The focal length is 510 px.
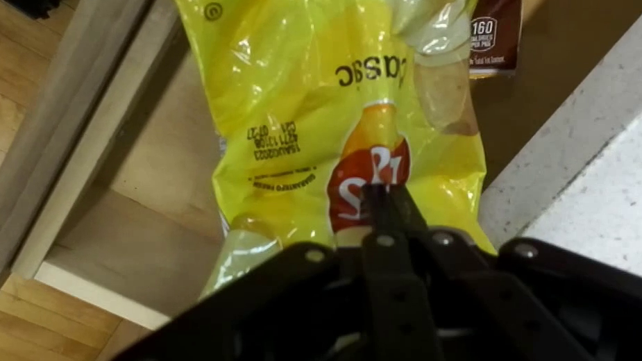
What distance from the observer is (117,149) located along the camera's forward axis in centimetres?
32.0

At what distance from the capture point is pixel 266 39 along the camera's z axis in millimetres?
158

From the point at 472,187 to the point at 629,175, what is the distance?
6.0cm

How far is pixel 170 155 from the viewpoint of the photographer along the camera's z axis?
1.077 ft

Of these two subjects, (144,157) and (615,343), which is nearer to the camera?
(615,343)

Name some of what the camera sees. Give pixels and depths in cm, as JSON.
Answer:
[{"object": "yellow chip bag", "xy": [289, 78], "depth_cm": 16.2}]

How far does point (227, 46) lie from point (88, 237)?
0.18 m

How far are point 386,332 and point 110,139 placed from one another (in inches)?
6.88

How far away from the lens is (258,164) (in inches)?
6.75

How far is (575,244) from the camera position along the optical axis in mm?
200

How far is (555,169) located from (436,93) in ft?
0.21

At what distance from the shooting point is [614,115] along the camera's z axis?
188 millimetres

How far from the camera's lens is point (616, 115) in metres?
0.19

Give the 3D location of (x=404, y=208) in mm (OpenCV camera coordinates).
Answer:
(24, 8, 150)

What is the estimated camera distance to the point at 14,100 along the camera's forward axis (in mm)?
995

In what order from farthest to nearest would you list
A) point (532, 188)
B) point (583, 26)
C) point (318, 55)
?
point (583, 26) → point (532, 188) → point (318, 55)

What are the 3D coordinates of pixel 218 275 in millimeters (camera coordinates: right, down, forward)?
(-35, 32, 173)

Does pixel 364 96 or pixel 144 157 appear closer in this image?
pixel 364 96
